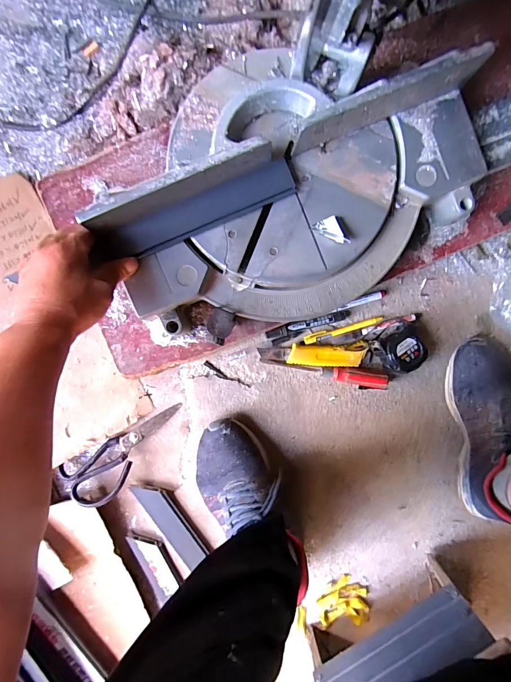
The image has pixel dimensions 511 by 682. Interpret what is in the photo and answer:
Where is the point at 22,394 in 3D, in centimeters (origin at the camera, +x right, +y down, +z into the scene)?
(-19.3, 4.5, 28.8)

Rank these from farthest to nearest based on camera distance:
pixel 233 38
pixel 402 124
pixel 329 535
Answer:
pixel 329 535, pixel 233 38, pixel 402 124

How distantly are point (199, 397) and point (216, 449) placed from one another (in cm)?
8.2

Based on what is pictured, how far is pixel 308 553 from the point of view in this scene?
58.1 cm

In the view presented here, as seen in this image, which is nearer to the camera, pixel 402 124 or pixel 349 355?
pixel 402 124

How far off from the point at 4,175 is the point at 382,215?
530mm

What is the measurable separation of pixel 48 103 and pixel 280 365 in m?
0.510

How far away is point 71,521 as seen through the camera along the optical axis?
534mm

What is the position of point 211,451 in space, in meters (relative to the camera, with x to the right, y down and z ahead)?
(-0.066, 0.165, 0.517)

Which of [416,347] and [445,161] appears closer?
[445,161]

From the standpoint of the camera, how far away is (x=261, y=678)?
1.031ft

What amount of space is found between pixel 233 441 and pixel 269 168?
0.373 meters

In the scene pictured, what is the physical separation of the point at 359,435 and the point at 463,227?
0.354 metres

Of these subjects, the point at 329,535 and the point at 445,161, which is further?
the point at 329,535

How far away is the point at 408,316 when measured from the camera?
0.552 m

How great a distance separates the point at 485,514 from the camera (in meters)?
0.532

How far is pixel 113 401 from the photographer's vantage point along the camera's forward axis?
534 mm

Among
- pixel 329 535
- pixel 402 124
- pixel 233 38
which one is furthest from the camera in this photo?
pixel 329 535

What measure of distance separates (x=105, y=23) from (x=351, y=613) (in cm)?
97.8

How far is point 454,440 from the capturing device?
57.6 centimetres

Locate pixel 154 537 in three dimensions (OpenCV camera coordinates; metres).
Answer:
(-0.162, 0.316, 0.561)

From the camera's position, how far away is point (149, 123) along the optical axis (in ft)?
1.632

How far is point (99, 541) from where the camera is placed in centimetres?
55.7
